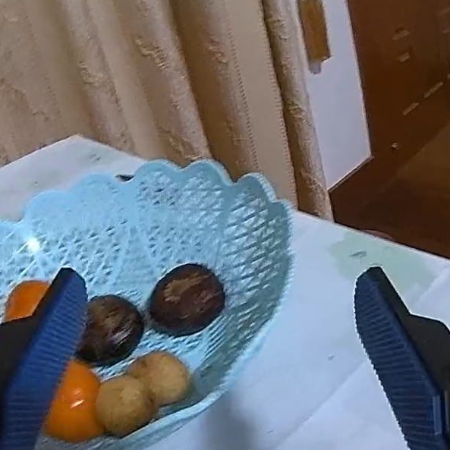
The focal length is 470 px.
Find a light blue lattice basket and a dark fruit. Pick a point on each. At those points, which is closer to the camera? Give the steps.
Light blue lattice basket: at (122, 233), depth ≈ 29.9 cm
Dark fruit: at (190, 297), depth ≈ 22.4 cm
Comparison: 22.4 < 29.9
Answer: dark fruit
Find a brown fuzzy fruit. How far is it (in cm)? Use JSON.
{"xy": [127, 404], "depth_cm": 15.8}
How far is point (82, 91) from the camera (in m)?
0.809
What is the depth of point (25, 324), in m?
0.089
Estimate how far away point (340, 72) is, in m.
1.388
